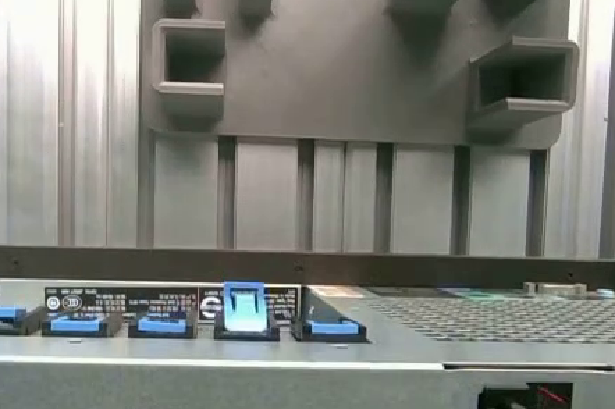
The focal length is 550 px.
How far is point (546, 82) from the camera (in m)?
0.245
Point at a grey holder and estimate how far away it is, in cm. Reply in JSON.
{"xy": [522, 82], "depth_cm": 25.7}
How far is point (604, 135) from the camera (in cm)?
27.9
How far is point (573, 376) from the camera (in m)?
0.111
